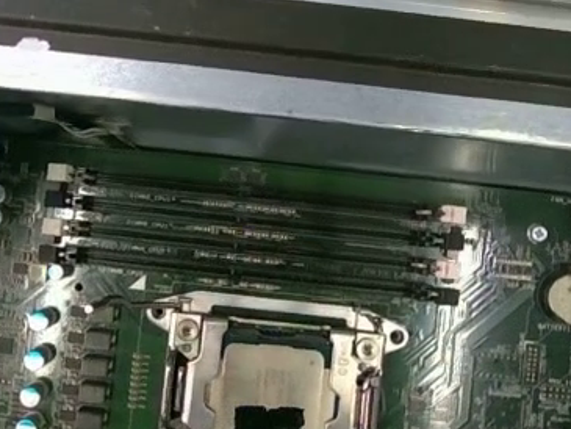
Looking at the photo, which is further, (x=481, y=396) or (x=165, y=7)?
(x=481, y=396)

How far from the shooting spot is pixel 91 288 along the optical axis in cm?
23.8

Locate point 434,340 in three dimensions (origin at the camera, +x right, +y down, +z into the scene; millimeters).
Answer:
(58, 49, 252)

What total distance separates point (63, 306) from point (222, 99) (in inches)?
6.67

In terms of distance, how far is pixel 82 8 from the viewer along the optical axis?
3.66 inches

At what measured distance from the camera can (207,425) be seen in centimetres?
23.5

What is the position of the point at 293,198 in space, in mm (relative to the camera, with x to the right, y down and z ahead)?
(3, -7, 245)

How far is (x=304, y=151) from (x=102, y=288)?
0.314 ft

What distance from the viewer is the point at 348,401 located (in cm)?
24.1

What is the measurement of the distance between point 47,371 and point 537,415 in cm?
19.3

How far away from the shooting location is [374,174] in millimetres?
243

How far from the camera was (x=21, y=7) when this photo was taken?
0.304 ft

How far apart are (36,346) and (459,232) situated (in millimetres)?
166

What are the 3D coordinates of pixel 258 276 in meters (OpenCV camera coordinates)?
(-0.011, 0.024, 0.244)

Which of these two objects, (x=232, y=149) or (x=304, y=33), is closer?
(x=304, y=33)

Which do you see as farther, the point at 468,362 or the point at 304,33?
the point at 468,362

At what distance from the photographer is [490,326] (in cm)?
25.4

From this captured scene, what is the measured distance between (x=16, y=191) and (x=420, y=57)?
0.188 m

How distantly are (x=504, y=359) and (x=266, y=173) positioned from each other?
0.119 metres

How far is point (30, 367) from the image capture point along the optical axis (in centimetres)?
22.8

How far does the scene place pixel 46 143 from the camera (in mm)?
234
